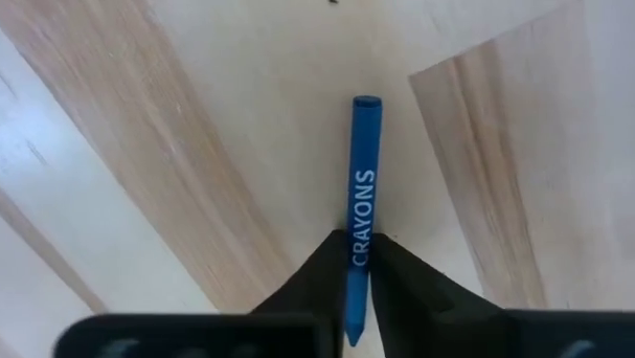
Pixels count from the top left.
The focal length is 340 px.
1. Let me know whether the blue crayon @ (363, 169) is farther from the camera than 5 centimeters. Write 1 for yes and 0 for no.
1
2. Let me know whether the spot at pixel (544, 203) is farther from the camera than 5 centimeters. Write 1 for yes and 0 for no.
1
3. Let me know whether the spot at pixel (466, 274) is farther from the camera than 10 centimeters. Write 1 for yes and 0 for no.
0
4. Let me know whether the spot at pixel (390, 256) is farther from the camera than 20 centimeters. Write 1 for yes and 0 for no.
0
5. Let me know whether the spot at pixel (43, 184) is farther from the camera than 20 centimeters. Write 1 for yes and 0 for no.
0
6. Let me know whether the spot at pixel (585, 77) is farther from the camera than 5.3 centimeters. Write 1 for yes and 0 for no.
1
